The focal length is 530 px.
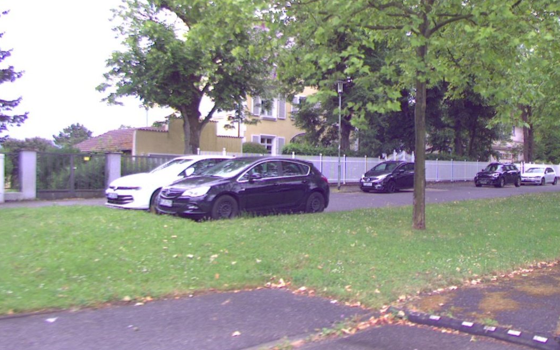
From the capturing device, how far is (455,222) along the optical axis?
11689 millimetres

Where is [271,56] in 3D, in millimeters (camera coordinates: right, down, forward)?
(-168, -2550, 12048)

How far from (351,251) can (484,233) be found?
352 centimetres

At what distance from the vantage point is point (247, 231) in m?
9.77

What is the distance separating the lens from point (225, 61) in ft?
70.5

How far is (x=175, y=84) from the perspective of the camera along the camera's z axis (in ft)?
74.6

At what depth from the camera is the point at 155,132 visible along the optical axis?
1087 inches

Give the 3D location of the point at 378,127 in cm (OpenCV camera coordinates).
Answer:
(716, -328, 3781)

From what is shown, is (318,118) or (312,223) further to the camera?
(318,118)

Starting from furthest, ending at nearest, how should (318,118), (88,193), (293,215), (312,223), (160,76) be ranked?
1. (318,118)
2. (160,76)
3. (88,193)
4. (293,215)
5. (312,223)

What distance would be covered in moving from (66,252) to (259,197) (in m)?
4.97

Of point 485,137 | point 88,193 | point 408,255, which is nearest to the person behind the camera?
point 408,255

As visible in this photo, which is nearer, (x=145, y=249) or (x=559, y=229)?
(x=145, y=249)

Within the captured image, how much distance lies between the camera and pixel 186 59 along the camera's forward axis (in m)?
22.2

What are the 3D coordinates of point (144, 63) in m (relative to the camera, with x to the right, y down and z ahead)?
(-5.77, -4.65, 23.97)

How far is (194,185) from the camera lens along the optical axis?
11.5 m

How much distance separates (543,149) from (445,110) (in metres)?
25.4

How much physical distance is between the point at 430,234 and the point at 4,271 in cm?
678

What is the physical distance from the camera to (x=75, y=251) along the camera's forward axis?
7.97 meters

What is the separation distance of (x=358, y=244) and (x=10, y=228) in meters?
6.19

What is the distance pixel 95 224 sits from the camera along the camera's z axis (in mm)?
10088

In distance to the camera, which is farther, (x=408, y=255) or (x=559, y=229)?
(x=559, y=229)

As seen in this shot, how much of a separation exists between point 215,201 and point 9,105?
43.0ft
